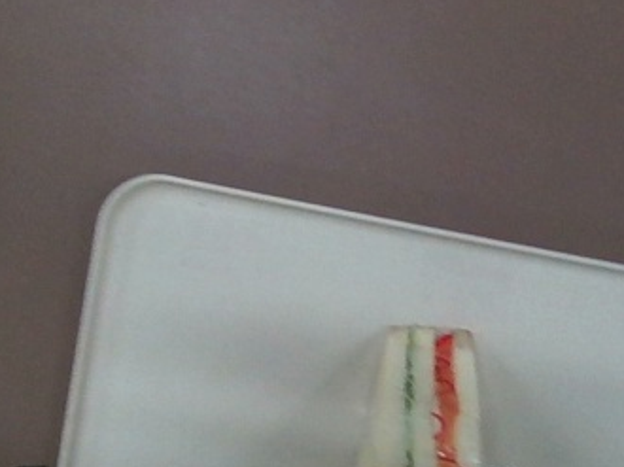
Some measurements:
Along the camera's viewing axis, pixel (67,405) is 42.7 centimeters out.
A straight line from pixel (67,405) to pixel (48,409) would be 1.2 centimeters long.
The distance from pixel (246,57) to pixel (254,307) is 14.1 centimeters.
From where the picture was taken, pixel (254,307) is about 42.0 centimeters away.
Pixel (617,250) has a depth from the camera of 41.5 centimeters.
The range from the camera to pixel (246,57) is 41.2 centimeters.
